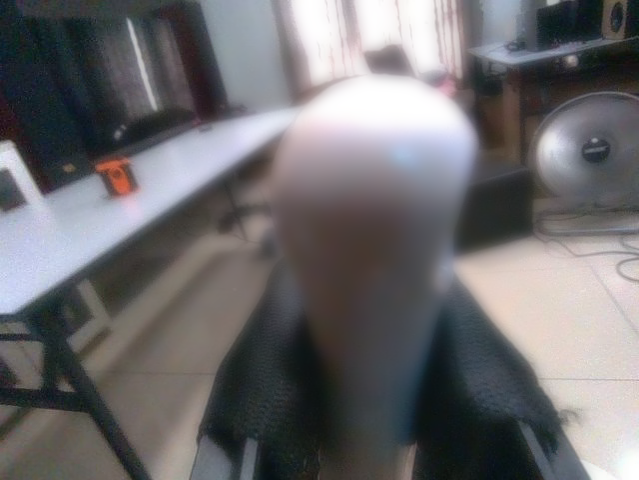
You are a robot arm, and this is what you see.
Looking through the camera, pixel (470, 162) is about 6.6 cm away.
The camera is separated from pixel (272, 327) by 6.5 cm.
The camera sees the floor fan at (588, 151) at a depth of 142.6 cm.
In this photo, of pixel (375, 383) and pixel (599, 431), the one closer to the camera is pixel (375, 383).
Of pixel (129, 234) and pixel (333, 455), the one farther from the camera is pixel (129, 234).
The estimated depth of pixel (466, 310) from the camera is 7.0 cm.
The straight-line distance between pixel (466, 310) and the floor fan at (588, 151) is 166.5 cm.
